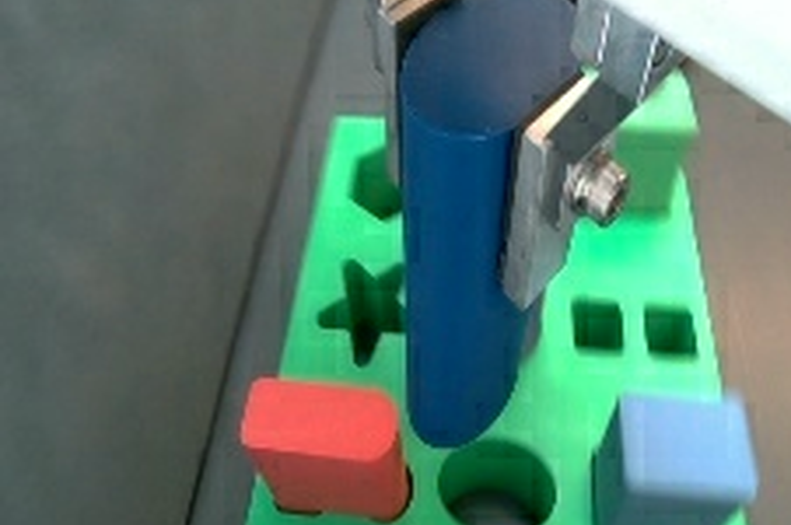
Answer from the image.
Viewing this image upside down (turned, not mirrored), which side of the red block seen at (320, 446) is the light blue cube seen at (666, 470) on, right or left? Left
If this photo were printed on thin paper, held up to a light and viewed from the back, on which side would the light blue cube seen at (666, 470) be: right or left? Left
